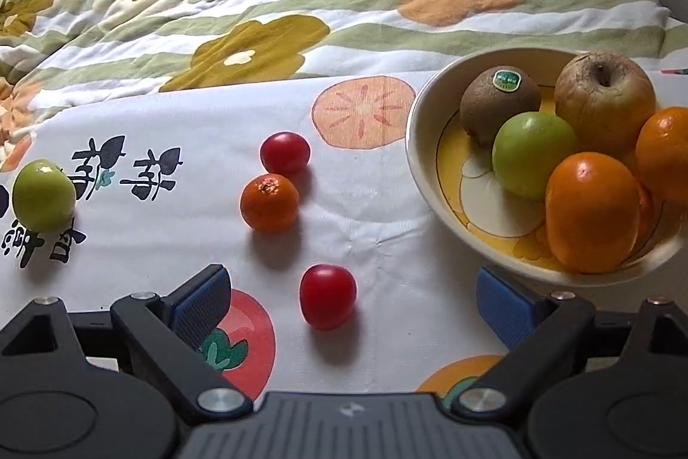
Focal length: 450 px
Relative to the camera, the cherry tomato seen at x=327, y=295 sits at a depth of 22.0cm.
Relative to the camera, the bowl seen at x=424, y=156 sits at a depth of 27.2cm.
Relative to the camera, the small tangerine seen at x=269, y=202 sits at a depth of 25.9cm.
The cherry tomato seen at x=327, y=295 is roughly 3.0cm across.
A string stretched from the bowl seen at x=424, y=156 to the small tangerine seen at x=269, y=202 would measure 9.8cm.
